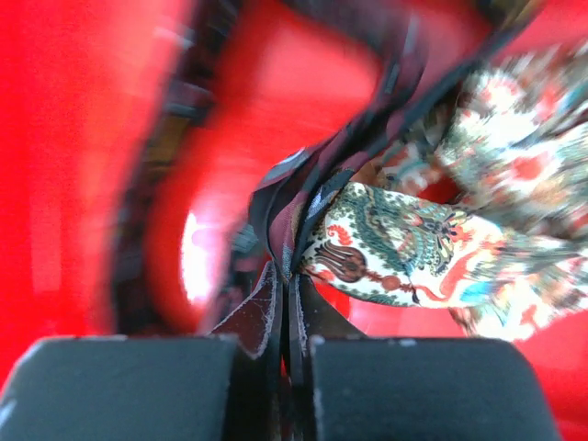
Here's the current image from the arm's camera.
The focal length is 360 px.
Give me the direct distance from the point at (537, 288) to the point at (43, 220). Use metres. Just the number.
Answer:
0.278
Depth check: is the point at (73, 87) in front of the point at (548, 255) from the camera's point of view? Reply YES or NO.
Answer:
NO.
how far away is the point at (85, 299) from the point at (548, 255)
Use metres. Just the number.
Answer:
0.271
